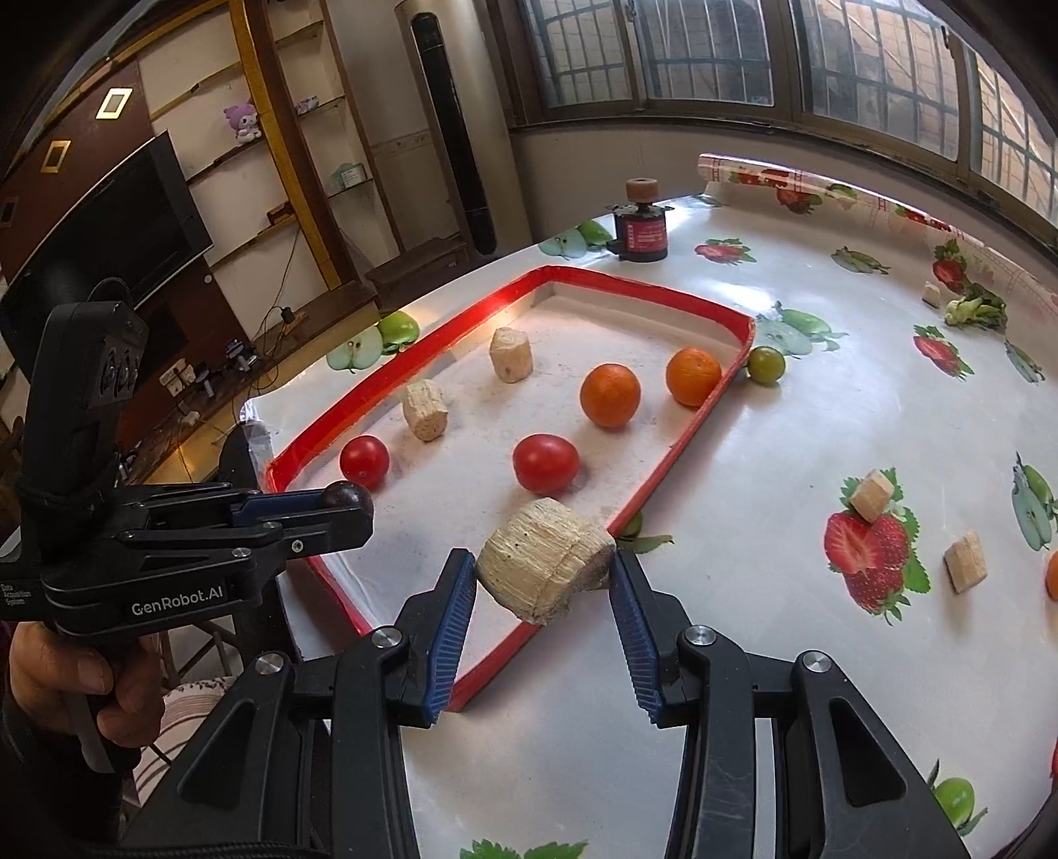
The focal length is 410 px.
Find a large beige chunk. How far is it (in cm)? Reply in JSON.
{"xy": [549, 553], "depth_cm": 10.7}
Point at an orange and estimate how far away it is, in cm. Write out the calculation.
Location: (611, 392)
Edge pixels: (596, 423), (624, 367)
Apparent size = √((624 - 596)² + (423 - 367)²) = 63 px
True size ≈ 3.6 cm
Distance = focal length × true size / apparent size = 410 × 3.6 / 63 = 23.4 cm
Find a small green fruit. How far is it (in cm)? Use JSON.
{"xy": [766, 362], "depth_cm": 23.4}
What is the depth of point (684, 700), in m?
0.064
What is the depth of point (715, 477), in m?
0.206
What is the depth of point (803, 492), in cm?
18.7
